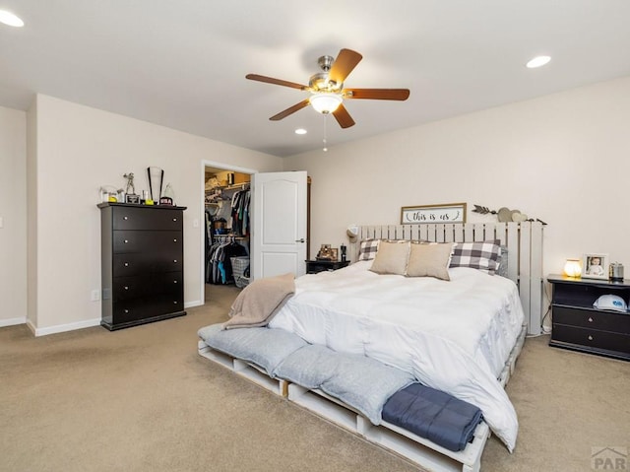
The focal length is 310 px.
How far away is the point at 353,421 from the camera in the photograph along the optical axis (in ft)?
5.56

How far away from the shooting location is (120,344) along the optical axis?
9.62 ft

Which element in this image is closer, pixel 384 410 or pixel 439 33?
pixel 384 410

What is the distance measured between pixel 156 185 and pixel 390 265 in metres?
3.11

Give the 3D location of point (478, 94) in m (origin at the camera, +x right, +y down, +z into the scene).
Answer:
(1.68, -1.45, 3.16)

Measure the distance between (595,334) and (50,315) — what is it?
5.27 metres

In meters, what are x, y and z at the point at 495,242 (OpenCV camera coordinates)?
(1.93, 0.07, 3.30)

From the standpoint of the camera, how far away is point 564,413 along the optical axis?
5.97 feet

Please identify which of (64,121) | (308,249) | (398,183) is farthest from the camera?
(308,249)

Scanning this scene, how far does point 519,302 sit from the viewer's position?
3.02m

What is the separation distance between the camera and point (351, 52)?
1.84m

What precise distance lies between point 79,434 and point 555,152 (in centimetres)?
448

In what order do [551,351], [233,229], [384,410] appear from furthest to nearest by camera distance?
[233,229], [551,351], [384,410]

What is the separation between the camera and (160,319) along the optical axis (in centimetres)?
370

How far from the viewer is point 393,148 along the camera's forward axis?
4332 millimetres

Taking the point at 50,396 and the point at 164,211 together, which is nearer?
the point at 50,396

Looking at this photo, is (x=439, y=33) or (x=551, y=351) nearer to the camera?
(x=439, y=33)

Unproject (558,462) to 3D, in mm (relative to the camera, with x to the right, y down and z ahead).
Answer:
(1135, 1055, 1437)

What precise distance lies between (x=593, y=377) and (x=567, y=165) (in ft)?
6.65

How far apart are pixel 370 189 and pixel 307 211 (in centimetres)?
125

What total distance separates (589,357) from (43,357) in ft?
15.3

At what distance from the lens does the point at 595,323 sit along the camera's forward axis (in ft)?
8.83

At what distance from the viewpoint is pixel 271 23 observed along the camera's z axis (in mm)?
2074
